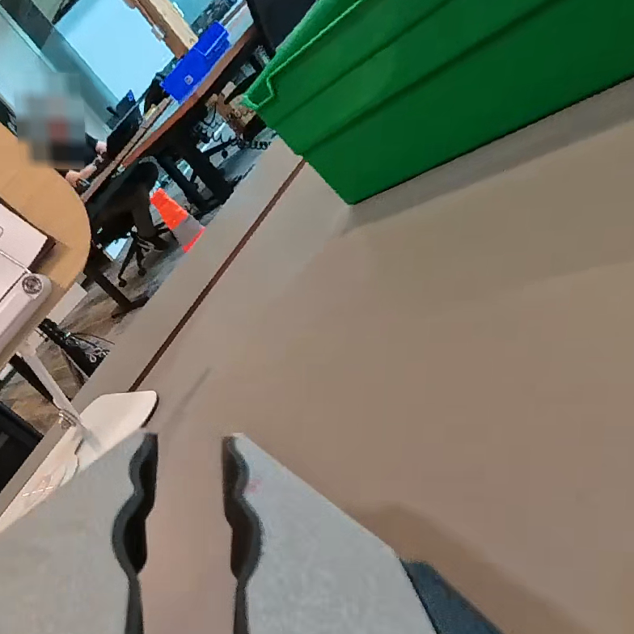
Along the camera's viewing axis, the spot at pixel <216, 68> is 117.2 inches out.
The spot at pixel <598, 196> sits 12.2 inches from the camera.
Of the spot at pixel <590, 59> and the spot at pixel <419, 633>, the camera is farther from the spot at pixel <590, 59>.
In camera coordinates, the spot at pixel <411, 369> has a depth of 11.7 inches.
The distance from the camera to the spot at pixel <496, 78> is 15.5 inches.
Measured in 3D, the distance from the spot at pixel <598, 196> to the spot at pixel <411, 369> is 3.8 inches.
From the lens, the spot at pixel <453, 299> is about 12.6 inches away.
